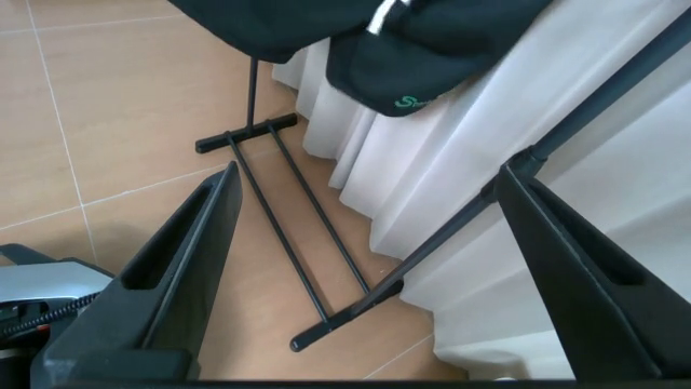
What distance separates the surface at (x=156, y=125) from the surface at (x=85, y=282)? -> 63.6 centimetres
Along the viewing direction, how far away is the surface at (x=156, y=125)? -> 117.0 centimetres
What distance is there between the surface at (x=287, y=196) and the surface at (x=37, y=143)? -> 76.7 centimetres
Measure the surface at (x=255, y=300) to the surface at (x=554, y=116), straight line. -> 85.2 centimetres
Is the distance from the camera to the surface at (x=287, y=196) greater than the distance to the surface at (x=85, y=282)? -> yes
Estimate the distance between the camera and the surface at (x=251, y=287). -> 101.2 centimetres
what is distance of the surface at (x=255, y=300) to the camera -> 99.7 centimetres
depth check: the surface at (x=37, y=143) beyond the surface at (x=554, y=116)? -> yes
